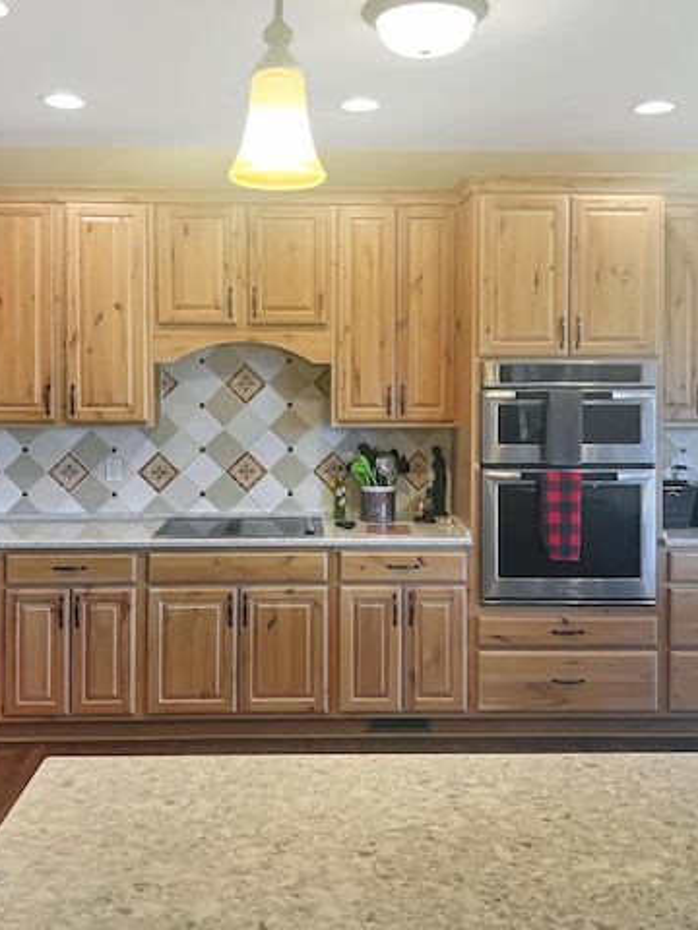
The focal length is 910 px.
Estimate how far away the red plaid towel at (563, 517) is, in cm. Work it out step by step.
Edges: (561, 471), (561, 562)
Actual size ≈ 38.3 cm
Apparent size = 562 − 471 = 91 px
Distance from the camera = focal length × actual size / apparent size = 910 × 38.3 / 91 = 383.0 cm
